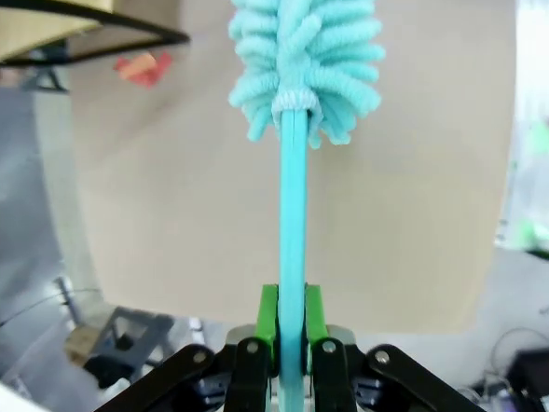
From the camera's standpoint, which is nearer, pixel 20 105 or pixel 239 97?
pixel 239 97

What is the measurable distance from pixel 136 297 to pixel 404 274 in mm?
414

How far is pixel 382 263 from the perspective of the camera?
1.378ft

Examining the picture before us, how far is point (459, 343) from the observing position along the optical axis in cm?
142.9

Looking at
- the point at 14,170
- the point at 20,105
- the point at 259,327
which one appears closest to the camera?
the point at 259,327

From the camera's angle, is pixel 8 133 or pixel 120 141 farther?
pixel 8 133

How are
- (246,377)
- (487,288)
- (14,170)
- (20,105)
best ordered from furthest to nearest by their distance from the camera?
(14,170)
(20,105)
(487,288)
(246,377)

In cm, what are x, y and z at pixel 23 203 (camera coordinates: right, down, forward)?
(-156.8, -2.0, 170.7)

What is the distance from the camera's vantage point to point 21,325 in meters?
2.08

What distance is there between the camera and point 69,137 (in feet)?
4.89

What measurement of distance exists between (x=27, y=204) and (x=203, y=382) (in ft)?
7.24

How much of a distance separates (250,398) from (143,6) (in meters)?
0.45

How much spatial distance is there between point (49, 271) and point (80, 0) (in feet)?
7.15

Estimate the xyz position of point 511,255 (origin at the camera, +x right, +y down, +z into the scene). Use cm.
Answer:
(104.6, 21.9, 123.1)

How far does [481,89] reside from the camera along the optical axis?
32.7 cm

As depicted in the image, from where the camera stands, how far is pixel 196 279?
475 mm

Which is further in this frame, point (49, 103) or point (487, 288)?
point (49, 103)

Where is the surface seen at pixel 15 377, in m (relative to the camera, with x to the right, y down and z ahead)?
(-2.604, 1.690, 2.329)

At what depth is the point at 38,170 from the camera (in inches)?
63.29

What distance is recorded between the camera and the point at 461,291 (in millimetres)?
415

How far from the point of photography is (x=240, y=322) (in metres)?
0.49

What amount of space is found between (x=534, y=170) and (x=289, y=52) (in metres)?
0.54

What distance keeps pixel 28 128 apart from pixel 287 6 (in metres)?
2.03
